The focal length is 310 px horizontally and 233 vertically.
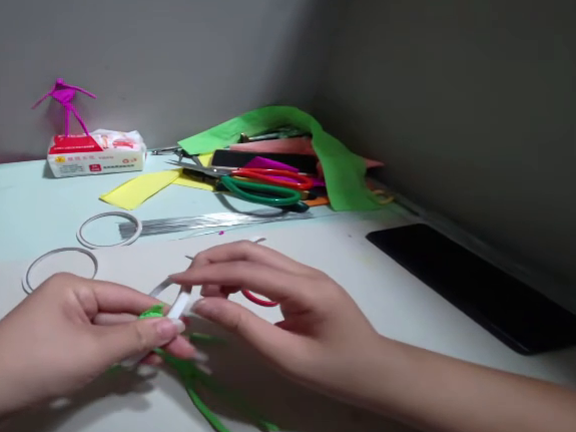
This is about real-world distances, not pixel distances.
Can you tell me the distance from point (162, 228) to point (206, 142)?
28.4 centimetres

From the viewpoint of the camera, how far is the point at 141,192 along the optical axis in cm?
44.3

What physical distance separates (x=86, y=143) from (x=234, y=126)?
11.43 inches

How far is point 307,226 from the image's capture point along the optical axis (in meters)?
0.446

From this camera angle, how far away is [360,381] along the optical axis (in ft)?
0.657

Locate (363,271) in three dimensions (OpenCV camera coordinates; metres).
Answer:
(0.065, 0.072, 0.390)

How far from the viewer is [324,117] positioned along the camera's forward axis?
2.139ft

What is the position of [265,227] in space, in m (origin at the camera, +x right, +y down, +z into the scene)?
(-0.027, 0.020, 0.429)

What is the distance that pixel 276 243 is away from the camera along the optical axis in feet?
1.309

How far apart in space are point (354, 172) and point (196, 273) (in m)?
0.385

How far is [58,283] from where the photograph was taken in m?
0.145

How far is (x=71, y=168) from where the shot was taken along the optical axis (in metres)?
0.435

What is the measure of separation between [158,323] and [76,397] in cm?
13.6

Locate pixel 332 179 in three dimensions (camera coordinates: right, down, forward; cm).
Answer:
(5.5, -6.8, 51.0)

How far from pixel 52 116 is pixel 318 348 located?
0.549 meters

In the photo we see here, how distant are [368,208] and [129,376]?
389 millimetres

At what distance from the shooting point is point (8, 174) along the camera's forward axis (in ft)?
1.337

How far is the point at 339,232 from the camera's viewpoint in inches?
17.41
